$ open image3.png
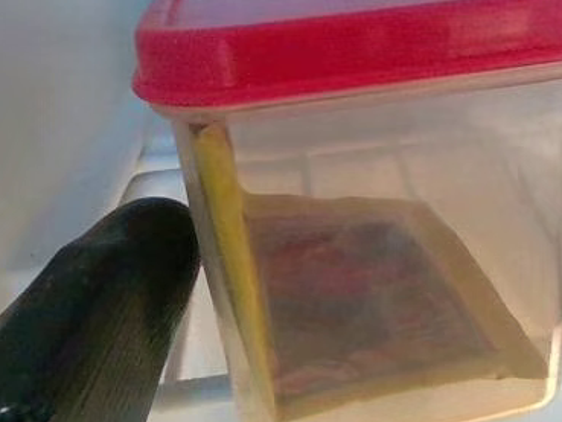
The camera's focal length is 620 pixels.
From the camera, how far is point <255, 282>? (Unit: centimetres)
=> 9.0 cm
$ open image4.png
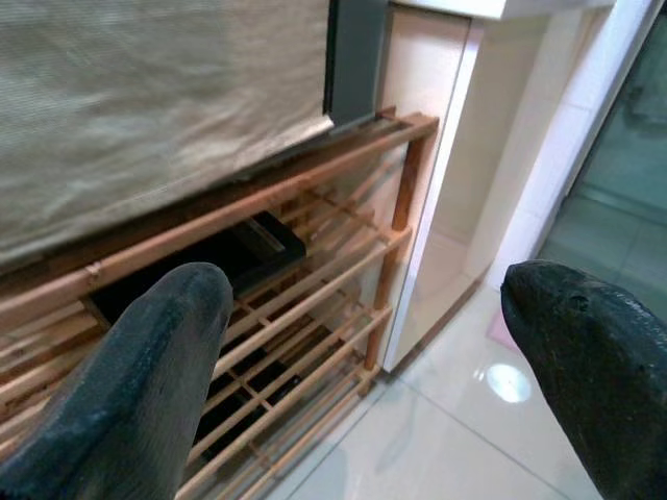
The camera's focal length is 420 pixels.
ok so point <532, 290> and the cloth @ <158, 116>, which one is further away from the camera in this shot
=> The cloth @ <158, 116>
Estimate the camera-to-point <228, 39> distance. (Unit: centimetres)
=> 29.6 cm
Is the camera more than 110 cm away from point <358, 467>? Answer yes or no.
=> No
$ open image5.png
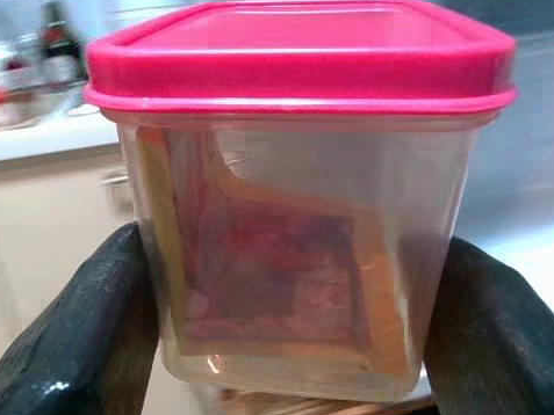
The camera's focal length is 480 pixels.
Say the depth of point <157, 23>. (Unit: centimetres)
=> 9.3 cm
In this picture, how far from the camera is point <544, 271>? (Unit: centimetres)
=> 44.5 cm
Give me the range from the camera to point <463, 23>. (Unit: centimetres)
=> 8.2 cm
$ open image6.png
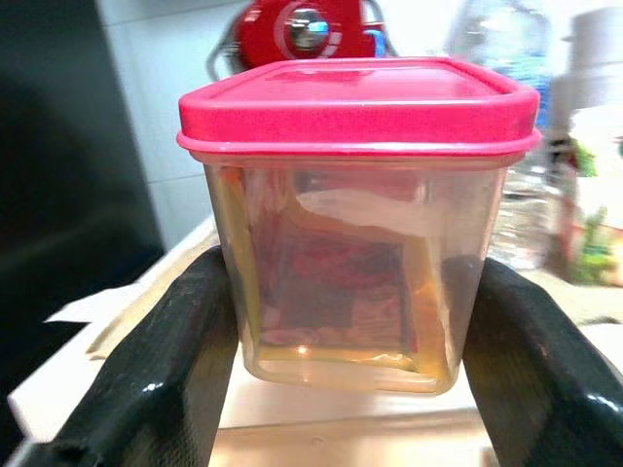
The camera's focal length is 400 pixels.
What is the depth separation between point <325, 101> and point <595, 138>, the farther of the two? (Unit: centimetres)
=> 18.2 cm
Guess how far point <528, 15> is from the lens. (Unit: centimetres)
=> 25.4 cm
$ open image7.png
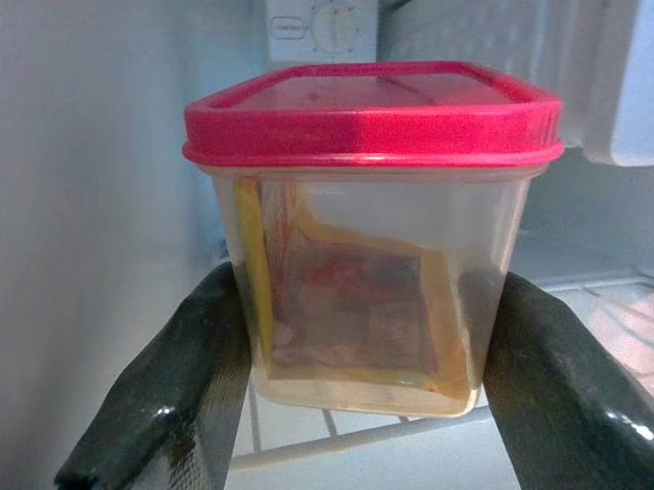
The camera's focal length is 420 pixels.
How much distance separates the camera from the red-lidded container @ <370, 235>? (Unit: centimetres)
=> 7.4 cm
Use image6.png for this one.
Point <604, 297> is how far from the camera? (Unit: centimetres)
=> 23.4 cm
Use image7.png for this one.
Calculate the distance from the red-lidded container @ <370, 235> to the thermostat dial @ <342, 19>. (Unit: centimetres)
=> 32.4 cm
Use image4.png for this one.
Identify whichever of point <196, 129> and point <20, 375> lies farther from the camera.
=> Point <20, 375>
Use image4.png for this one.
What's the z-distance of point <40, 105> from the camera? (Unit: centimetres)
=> 22.9 cm
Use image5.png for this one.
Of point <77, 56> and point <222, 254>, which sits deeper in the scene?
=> Point <77, 56>
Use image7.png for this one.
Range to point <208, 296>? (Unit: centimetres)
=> 7.9 cm
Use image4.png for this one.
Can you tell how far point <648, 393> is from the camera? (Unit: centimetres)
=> 6.0 cm
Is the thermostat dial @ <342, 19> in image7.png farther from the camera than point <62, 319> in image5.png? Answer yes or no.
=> Yes
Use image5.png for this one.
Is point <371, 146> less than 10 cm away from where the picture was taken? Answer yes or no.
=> Yes
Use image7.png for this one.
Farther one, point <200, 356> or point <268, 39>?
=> Point <268, 39>
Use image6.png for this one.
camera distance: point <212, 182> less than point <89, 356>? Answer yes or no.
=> Yes
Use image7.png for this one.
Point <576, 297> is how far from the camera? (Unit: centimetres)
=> 30.6 cm
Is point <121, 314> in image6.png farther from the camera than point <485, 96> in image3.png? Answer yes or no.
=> Yes
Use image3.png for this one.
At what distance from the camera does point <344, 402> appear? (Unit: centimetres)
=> 10.2 cm
